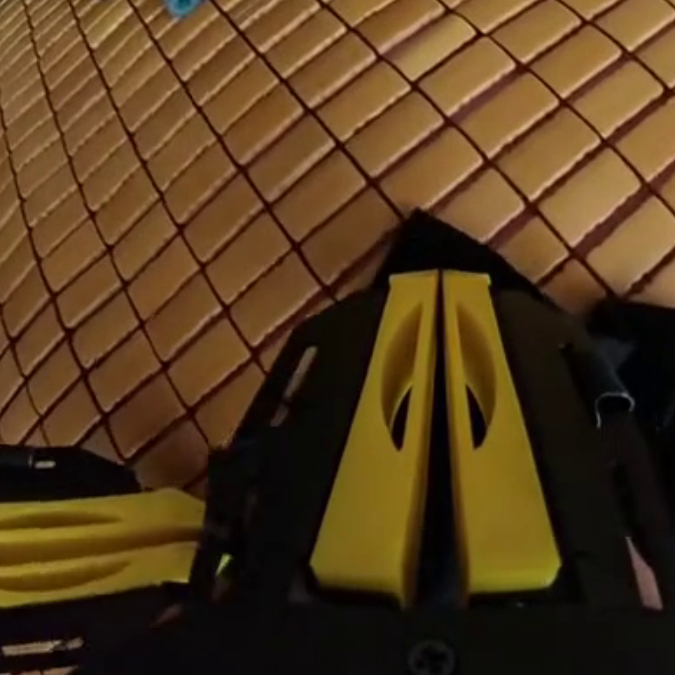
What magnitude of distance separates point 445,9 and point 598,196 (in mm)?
118

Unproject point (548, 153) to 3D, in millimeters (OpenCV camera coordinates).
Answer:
(82, -72, 171)

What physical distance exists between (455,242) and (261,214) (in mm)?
87

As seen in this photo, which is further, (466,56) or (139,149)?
(139,149)

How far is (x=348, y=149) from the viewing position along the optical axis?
19.9 cm

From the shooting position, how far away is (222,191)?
21.8cm

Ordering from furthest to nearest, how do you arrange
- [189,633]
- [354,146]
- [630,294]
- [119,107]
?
[119,107] > [354,146] > [630,294] > [189,633]

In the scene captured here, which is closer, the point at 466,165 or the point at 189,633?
the point at 189,633

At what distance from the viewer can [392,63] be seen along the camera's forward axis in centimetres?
19.8

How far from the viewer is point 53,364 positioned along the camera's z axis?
0.796 ft

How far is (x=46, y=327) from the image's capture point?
24.7cm

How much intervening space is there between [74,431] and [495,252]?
21.5cm

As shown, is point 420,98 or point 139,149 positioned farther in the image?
point 139,149

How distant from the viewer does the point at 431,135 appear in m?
0.19

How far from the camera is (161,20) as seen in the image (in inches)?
9.98

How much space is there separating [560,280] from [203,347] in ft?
0.49

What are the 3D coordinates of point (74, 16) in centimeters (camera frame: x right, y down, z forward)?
(-20.6, -22.3, 29.2)

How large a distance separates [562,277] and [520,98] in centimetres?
7.9

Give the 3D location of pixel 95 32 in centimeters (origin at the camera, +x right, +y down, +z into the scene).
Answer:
(-17.4, -19.6, 27.6)

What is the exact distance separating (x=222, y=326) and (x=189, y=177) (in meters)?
0.08

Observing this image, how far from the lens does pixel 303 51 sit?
0.21 metres

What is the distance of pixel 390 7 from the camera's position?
202 mm

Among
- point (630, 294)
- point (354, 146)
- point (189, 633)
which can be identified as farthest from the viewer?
point (354, 146)
